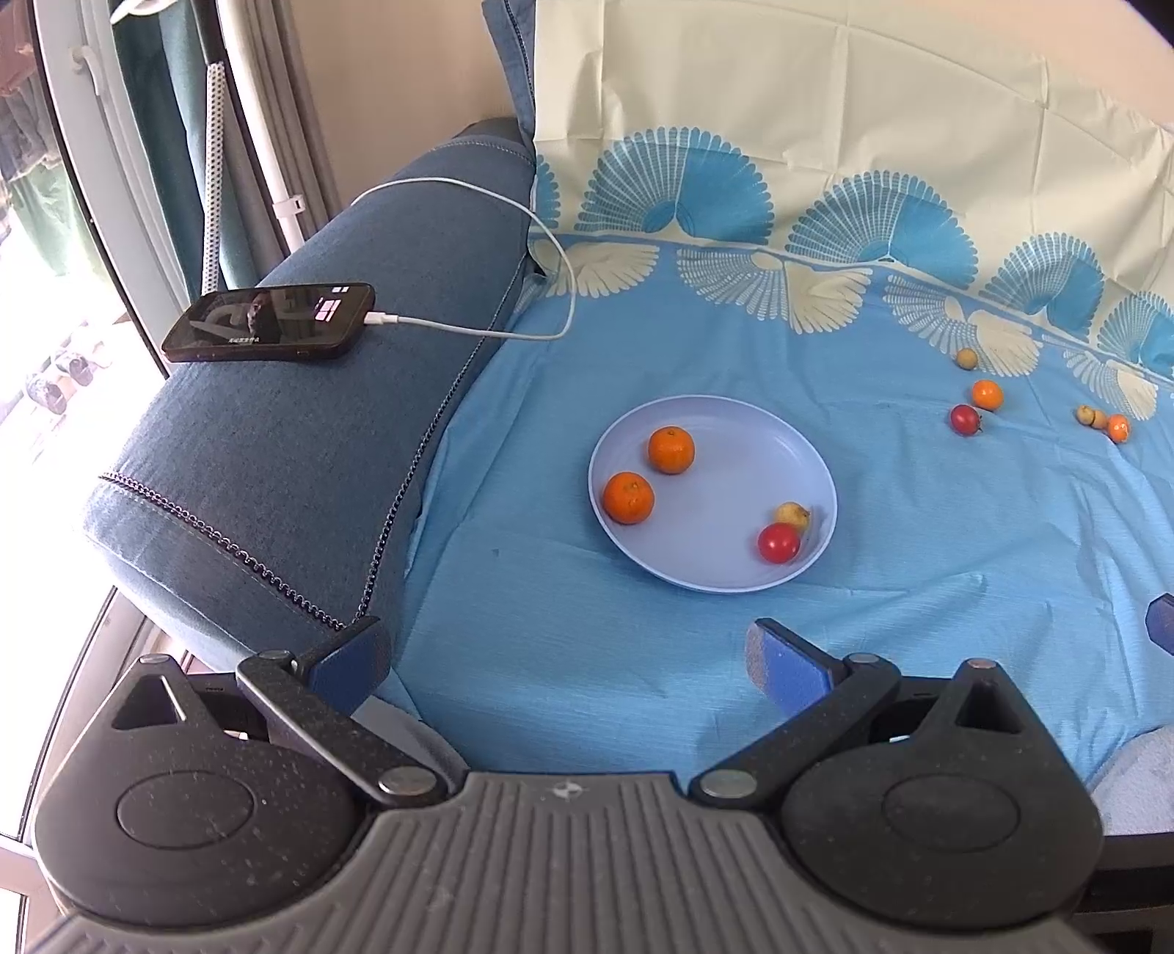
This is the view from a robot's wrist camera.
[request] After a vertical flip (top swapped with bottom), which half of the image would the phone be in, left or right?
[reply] left
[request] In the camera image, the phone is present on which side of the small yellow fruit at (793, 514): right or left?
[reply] left
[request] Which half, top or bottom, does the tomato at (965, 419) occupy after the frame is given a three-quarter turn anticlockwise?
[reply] bottom
